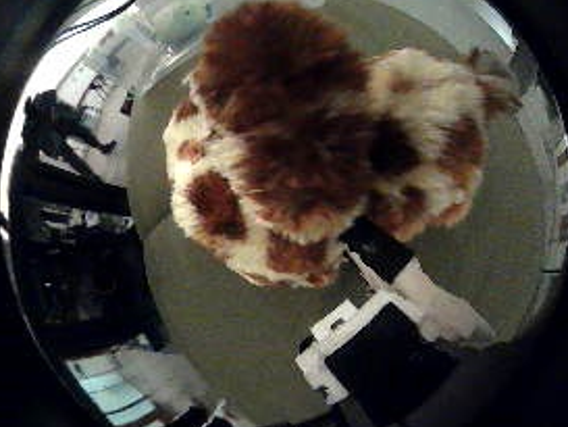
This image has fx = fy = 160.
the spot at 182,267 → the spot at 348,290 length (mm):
162
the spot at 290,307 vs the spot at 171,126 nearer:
spot at 171,126
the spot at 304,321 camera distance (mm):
109
